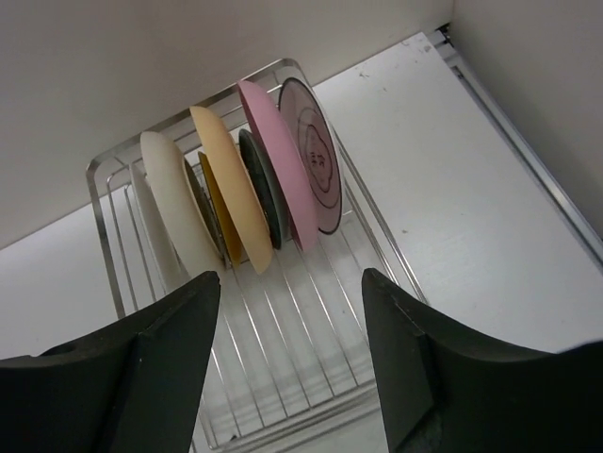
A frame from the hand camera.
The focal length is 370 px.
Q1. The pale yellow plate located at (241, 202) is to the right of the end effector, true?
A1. no

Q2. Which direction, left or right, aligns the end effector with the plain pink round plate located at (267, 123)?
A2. left

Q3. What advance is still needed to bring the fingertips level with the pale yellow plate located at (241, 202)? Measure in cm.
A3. 15 cm in the pointing direction.

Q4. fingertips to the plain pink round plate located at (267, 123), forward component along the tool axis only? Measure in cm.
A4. About 20 cm, forward only.

